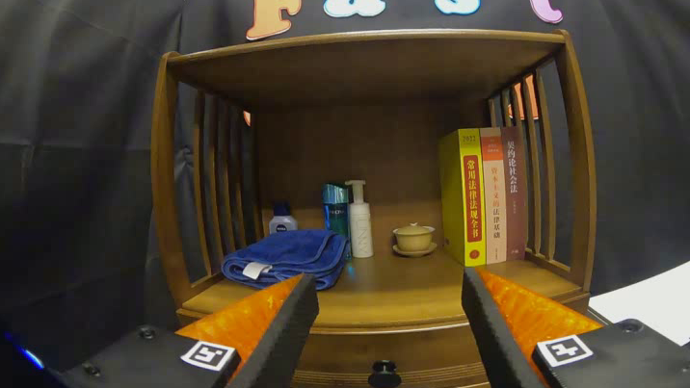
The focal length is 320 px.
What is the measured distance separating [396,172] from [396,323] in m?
0.42

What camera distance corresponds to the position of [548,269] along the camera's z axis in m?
0.43

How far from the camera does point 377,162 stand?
70.6 centimetres

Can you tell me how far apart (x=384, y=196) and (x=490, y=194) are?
0.838 ft

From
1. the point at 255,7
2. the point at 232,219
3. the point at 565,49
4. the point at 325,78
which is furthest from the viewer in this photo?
the point at 255,7

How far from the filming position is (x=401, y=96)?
63.2cm

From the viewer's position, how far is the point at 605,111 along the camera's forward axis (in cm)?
89.8

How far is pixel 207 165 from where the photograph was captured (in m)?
0.54

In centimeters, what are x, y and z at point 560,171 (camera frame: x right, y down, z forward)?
(72.0, -6.2, 88.6)

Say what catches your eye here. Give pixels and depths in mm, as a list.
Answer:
- small bottle (282,219): 677 mm
- countertop (402,291): 472 mm
- drawer (383,349): 367 mm
- saucer (417,253): 621 mm
- white pump bottle (359,220): 660 mm
- folded blue towel (286,257): 501 mm

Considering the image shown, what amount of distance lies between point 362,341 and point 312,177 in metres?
0.45

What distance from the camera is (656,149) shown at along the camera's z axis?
2.730 ft

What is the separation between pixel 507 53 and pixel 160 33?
1.20 meters

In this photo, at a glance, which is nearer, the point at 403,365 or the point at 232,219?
the point at 403,365

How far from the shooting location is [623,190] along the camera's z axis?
2.976ft

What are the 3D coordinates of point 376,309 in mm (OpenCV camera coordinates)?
(38, 187, 415)

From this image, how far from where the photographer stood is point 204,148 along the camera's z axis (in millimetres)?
532

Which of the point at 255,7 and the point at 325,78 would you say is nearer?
the point at 325,78
